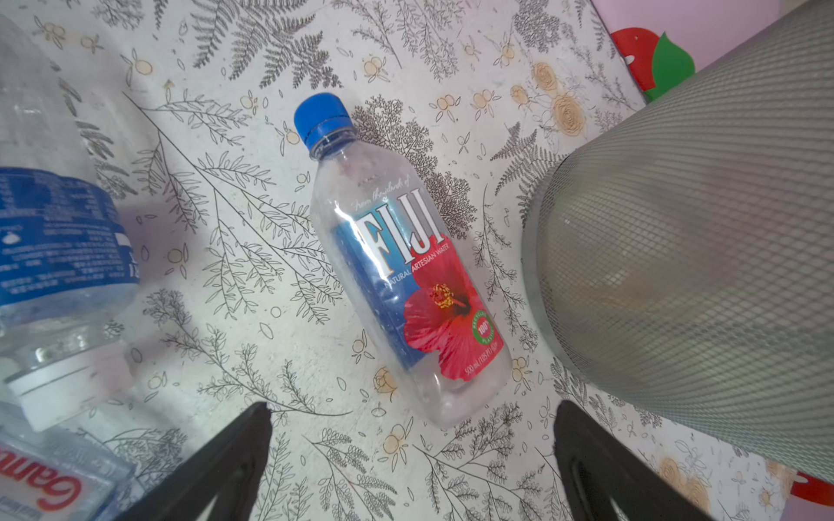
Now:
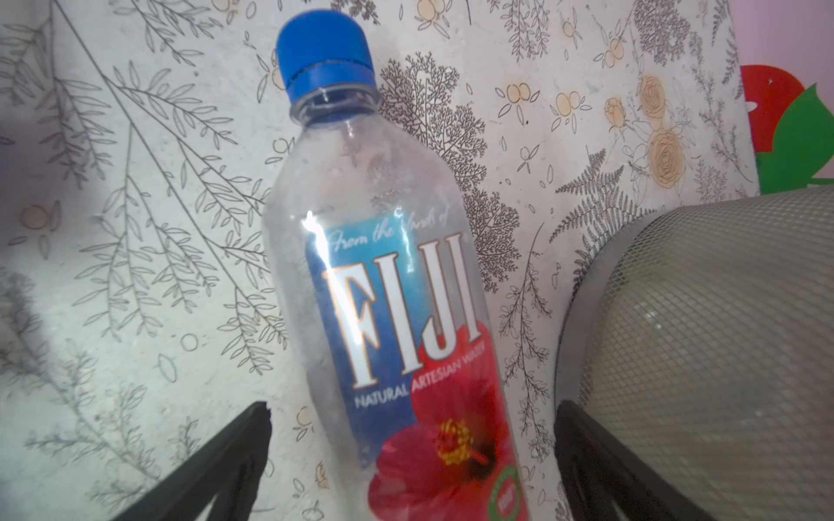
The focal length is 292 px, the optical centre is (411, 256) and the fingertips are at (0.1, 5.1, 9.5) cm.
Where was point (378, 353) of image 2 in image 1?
[390, 255]
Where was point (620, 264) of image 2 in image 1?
[545, 195]
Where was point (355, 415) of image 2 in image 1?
[386, 293]
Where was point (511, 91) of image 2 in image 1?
[440, 102]
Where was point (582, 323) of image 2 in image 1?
[531, 246]
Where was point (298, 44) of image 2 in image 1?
[307, 116]
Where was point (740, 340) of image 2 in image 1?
[618, 214]
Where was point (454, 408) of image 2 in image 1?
[438, 278]
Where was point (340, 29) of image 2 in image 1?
[327, 101]
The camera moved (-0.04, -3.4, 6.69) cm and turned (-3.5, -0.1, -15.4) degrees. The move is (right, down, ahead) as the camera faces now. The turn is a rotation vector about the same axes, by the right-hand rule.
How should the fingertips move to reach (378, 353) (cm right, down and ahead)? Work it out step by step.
In image 1: (390, 255)
Lens distortion: small
With the camera's turn undone = (390, 255) rotated by (3.5, 0.1, 15.4) degrees = (394, 232)
Parallax in y = 232 - 353 = -121 px
Pixels from centre = 232 - 256 = -24 px
Depth = (focal length · move down - pixels from centre · move ahead) / parallax = (292 · (-3.4) - (-24) · 6.69) / (-121) = (-992.8 - (-160.56)) / (-121) = -832.24 / (-121) = 6.9 cm
Right of the camera ≈ -0.8 cm
Down from the camera ≈ 2.1 cm
Offset = (right, down, depth) - fingertips = (-0.8, 2.1, 6.9) - (0.1, 5.1, 9.5) = (-0.9, -3.0, -2.6) cm
Between the fingers? no
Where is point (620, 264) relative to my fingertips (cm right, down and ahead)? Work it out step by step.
In image 1: (545, 195)
Lens distortion: small
With the camera's turn undone = (545, 195) rotated by (3.5, 0.1, 15.4) degrees = (561, 215)
Parallax in x = 561 - 620 = -59 px
Pixels from centre = 561 - 411 = 150 px
Depth = (focal length · move right - pixels from centre · move ahead) / parallax = (292 · (-0.04) - 150 · 6.69) / (-59) = (-11.68 - 1003.5) / (-59) = -1015.18 / (-59) = 17.2 cm
Right of the camera = (x - centre x) · depth / focal length = (620 - 411) · 17.2 / 292 = 12.3 cm
Down from the camera = (y - centre y) · depth / focal length = (264 - 256) · 17.2 / 292 = 0.5 cm
Offset = (right, down, depth) - fingertips = (12.3, 0.5, 17.2) - (0.1, 5.1, 9.5) = (12.2, -4.6, 7.7) cm
Between the fingers? no
